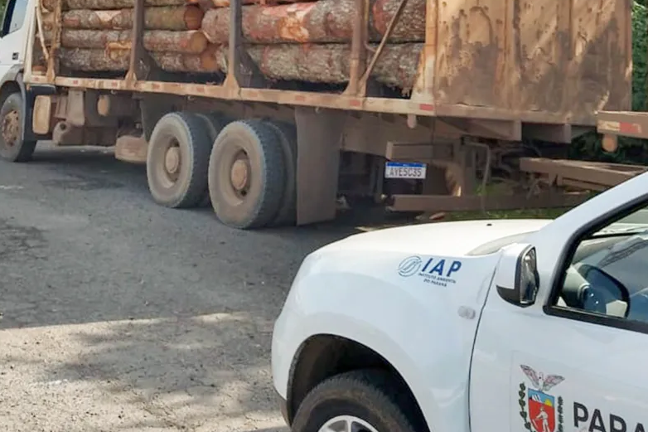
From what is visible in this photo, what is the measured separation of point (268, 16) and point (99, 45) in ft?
13.7

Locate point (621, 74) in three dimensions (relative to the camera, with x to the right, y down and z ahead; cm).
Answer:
(261, -124, 872)

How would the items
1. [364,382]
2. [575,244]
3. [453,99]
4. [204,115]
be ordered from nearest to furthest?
[575,244] → [364,382] → [453,99] → [204,115]

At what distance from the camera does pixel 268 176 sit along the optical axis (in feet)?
31.2

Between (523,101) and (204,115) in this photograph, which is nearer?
(523,101)

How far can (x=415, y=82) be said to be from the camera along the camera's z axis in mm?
7591

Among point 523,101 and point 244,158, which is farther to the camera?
point 244,158

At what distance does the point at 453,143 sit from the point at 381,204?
2.49 m

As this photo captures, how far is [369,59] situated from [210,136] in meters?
3.20

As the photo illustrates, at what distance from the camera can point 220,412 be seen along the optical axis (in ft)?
15.8

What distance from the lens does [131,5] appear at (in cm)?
1190

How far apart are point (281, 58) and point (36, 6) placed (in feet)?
20.1

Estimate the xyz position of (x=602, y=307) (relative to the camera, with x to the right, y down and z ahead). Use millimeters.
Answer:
(711, 232, 2554)

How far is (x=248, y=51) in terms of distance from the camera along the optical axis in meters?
9.81

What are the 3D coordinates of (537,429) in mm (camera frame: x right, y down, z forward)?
(553, 555, 2597)

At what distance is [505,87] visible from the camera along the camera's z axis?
25.5ft

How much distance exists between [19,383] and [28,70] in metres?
9.85

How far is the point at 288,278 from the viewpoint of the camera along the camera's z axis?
783 centimetres

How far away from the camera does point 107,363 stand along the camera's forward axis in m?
5.50

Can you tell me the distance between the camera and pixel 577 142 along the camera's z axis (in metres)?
9.92

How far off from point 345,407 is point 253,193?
21.6 feet

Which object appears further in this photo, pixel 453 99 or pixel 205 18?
pixel 205 18

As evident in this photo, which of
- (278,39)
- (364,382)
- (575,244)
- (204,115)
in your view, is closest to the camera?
(575,244)
